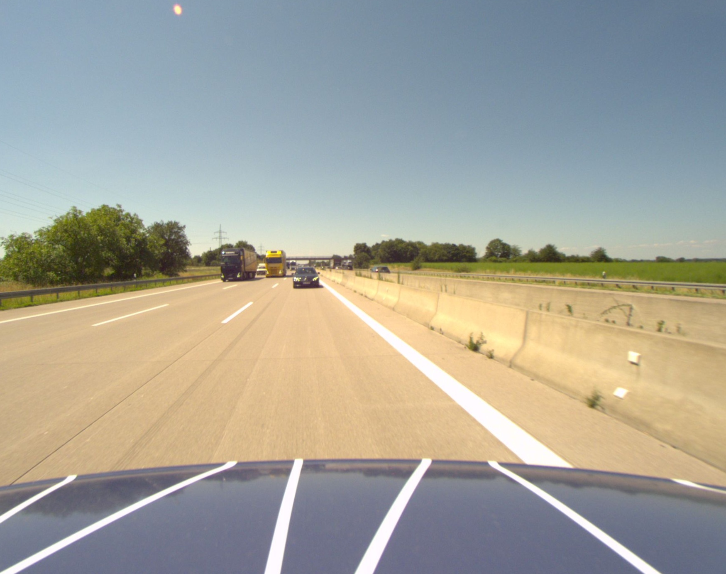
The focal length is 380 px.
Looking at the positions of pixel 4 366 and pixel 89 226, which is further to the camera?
pixel 89 226

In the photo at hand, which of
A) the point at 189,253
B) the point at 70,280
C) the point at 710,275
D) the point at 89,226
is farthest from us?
the point at 189,253

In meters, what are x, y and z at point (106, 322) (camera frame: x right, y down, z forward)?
(-8.40, 1.17, 11.09)

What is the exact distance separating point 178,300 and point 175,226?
4022 cm

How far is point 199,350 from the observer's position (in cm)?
729

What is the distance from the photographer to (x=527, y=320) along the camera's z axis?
31.4ft

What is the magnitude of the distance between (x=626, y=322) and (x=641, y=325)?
0.90 feet

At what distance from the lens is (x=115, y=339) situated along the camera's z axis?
8.31 m

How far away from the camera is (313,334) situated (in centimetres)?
903

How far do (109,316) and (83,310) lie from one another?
3.46m

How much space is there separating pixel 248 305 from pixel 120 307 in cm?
595

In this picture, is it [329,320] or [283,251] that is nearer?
[329,320]

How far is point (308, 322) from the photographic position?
1082cm

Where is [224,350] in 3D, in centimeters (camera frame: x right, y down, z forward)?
(-282, 128, 727)

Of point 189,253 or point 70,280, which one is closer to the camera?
point 70,280

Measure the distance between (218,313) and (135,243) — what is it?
33.3m

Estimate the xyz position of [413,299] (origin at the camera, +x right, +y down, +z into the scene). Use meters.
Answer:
(1.27, 0.33, 11.01)

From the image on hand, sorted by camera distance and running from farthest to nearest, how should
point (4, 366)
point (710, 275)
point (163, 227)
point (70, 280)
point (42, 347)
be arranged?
point (163, 227) > point (710, 275) > point (70, 280) > point (42, 347) > point (4, 366)

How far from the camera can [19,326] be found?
10329 millimetres

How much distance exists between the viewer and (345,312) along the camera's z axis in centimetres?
1319

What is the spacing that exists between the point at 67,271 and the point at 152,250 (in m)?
16.4

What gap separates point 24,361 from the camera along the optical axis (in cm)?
623

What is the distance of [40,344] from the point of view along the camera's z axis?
768 centimetres
